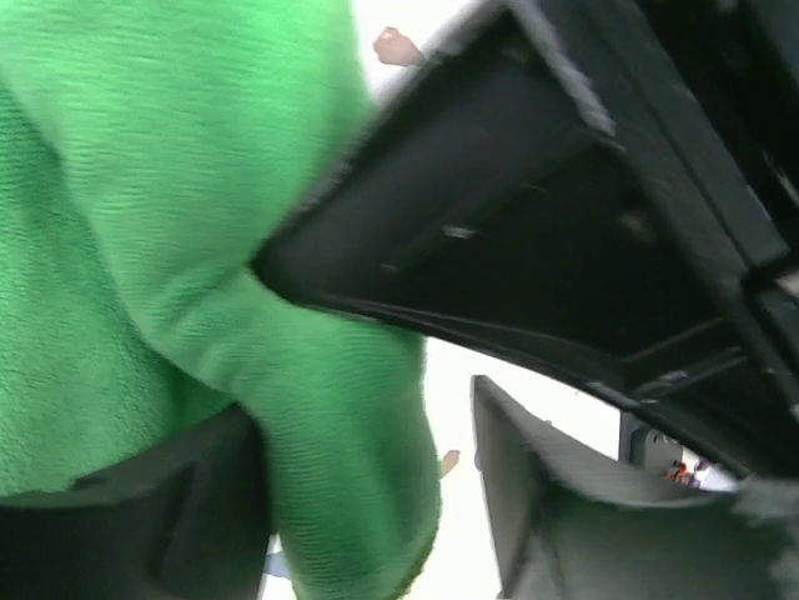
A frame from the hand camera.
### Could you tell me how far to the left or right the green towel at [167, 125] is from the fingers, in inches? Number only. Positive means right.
-1.4

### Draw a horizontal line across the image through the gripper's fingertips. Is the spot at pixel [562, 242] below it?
no

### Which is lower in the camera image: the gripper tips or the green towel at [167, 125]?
the gripper tips

